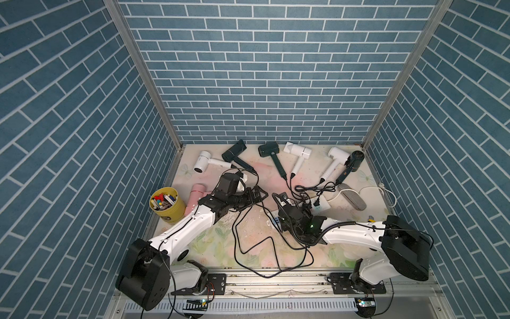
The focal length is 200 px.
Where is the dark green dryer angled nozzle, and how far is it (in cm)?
(232, 154), 111.4 cm
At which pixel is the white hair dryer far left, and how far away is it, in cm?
(203, 159), 109.3 cm
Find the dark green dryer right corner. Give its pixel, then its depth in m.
(352, 163), 1.068 m
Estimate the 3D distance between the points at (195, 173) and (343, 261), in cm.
84.1
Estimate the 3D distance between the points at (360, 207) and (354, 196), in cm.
6.3
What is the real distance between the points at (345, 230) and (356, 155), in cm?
61.4
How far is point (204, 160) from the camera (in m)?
1.091
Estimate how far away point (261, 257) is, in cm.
82.1
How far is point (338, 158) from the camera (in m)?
1.119
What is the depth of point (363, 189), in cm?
103.5
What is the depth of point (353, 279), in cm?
67.4
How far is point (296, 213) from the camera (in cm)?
65.0
